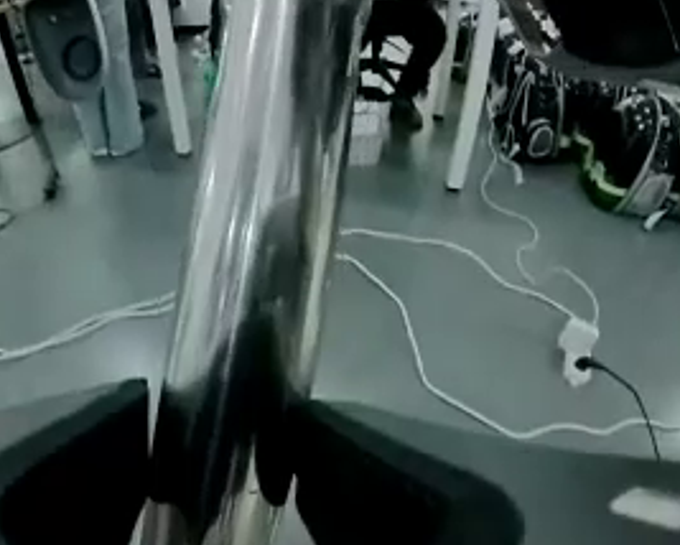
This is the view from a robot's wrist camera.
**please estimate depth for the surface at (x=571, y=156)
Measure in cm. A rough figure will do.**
164 centimeters

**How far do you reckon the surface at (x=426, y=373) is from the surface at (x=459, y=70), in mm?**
2173 millimeters

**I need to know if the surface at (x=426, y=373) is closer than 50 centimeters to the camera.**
no

